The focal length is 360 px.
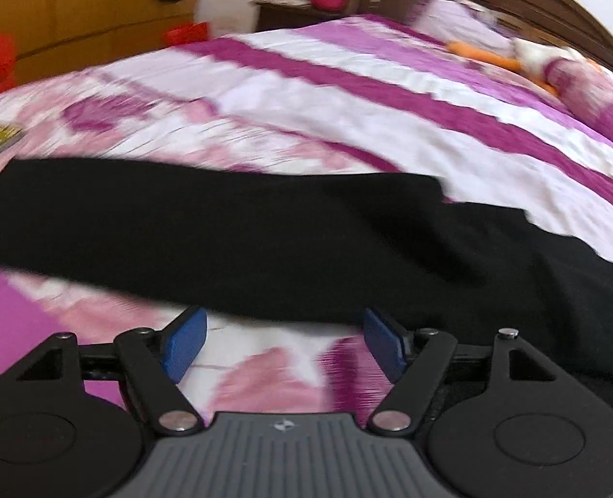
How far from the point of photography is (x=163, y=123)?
1.040ft

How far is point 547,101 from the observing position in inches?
36.07

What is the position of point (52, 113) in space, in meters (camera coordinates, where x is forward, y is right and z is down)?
(0.315, -0.288, -0.151)

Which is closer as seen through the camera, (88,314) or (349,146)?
(88,314)

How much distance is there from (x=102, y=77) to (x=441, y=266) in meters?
0.502

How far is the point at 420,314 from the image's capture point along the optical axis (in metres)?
0.184

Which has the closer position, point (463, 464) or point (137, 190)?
point (463, 464)

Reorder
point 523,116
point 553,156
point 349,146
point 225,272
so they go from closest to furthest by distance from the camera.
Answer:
point 225,272 → point 349,146 → point 553,156 → point 523,116

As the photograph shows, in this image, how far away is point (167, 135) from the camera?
0.994ft

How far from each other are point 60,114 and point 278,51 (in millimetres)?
509

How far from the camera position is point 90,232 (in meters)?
0.192

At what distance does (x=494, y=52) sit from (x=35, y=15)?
2115 mm

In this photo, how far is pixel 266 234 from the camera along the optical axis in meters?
0.216

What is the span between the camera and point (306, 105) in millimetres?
420

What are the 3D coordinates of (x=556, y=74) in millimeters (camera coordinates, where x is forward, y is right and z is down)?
(961, 915, -605)

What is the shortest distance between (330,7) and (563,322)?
194.8 cm

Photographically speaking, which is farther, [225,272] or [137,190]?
[137,190]

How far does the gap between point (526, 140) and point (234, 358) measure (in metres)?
0.593

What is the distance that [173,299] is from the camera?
0.176m

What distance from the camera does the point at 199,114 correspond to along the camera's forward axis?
0.347m

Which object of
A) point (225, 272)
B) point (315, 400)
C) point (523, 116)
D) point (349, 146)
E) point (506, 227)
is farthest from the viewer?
point (523, 116)

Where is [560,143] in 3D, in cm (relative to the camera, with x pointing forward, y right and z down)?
(57.1, 51.3, -20.0)

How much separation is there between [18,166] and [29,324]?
14.7cm
